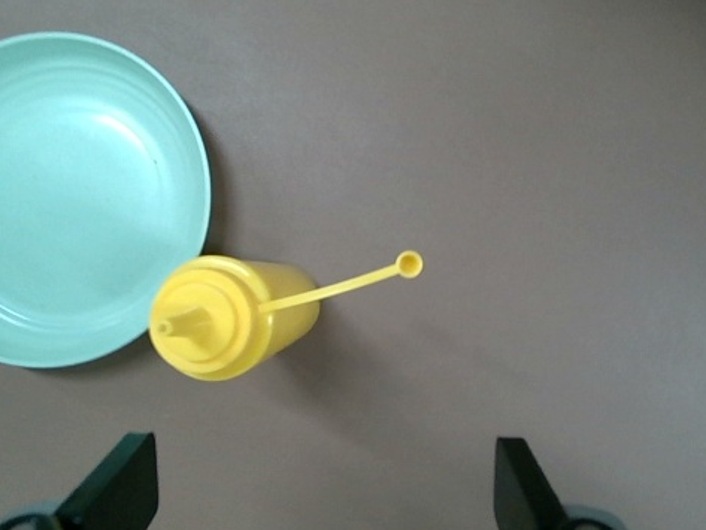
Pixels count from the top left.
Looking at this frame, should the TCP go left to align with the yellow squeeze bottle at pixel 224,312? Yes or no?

Yes

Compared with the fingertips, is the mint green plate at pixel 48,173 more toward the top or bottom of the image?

Top

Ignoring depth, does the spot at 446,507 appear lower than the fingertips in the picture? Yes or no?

Yes

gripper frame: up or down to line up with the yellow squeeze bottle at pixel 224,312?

Up

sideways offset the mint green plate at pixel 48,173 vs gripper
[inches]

Left 7.4 in

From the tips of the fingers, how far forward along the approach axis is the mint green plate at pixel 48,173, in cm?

20.9 cm

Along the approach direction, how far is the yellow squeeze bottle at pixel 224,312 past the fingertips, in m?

0.047 m

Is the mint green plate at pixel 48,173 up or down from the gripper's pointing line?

Up

